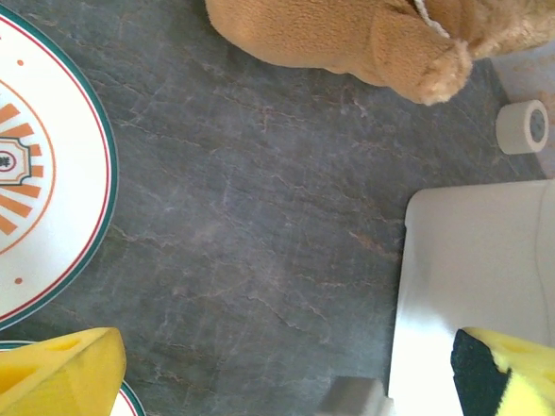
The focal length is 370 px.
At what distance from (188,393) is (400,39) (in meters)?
0.285

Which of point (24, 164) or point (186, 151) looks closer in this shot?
point (24, 164)

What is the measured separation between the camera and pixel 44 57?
202mm

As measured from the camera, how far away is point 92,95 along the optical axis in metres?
0.212

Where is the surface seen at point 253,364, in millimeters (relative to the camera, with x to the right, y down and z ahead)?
(-19, 127, 298)

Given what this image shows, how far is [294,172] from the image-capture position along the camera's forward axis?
31.3 cm

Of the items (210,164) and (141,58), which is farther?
(210,164)

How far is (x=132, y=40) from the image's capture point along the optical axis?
0.240 meters

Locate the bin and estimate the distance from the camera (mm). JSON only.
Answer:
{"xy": [483, 285], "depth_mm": 304}

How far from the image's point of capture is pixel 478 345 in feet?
0.264

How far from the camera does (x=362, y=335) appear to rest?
1.195 feet

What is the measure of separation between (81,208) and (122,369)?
0.490 feet

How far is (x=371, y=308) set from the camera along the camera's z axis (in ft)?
1.212

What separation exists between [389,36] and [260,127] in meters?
0.112

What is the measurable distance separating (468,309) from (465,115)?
9.75 inches

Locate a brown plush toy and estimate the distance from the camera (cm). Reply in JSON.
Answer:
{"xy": [361, 30], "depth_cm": 23.8}

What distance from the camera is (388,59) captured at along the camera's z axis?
0.794 ft

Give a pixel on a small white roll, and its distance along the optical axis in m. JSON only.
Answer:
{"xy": [522, 126], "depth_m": 0.457}

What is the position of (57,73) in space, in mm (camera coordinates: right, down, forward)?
(-122, -75, 205)

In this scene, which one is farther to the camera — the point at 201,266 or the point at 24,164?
the point at 201,266

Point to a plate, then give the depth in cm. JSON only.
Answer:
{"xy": [30, 172], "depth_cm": 20.9}
